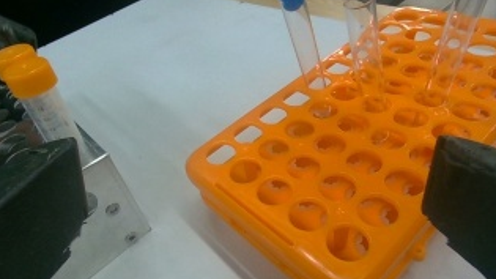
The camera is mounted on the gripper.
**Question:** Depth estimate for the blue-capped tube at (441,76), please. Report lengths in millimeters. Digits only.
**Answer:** 198

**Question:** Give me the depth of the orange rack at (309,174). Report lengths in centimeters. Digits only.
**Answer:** 18.7

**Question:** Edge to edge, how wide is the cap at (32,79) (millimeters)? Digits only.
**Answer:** 20

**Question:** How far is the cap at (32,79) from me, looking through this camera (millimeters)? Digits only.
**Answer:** 154

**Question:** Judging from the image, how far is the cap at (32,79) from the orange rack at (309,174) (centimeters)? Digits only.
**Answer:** 14.4

